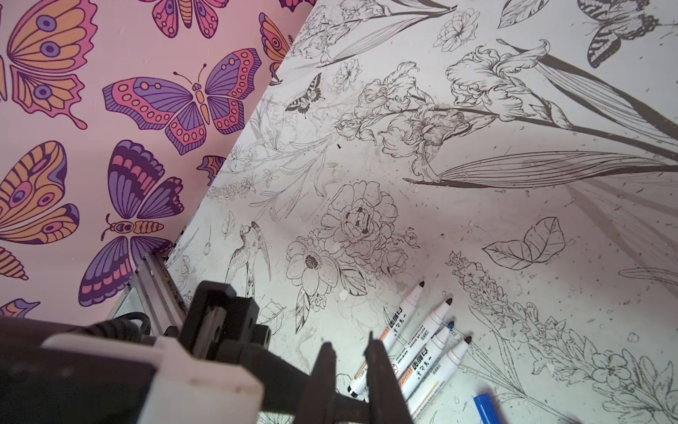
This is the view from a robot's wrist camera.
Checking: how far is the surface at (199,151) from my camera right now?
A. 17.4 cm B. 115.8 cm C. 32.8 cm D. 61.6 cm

D

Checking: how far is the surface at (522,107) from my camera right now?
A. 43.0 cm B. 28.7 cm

B

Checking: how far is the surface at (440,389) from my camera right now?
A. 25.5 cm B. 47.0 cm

A

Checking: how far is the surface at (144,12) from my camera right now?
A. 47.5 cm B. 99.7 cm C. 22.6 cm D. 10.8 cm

A

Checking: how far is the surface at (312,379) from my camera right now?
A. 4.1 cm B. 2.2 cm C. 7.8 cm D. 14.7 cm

C

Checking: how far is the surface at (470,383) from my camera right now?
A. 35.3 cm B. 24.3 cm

B

